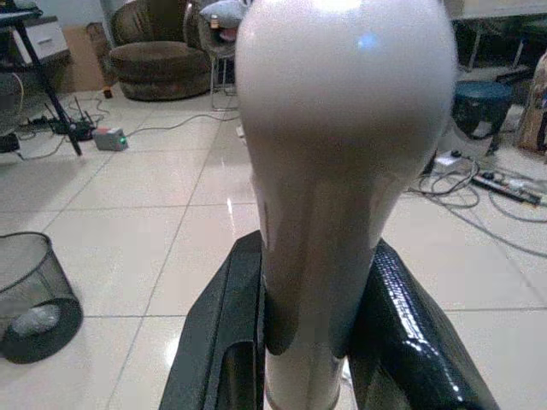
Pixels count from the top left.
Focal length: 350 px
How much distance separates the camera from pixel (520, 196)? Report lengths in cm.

123.6

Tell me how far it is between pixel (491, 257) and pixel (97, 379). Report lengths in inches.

43.6

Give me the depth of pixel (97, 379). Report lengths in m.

0.804

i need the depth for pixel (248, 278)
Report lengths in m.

0.069

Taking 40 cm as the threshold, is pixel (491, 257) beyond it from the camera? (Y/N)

Y

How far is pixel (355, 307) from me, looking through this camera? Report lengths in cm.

6.6

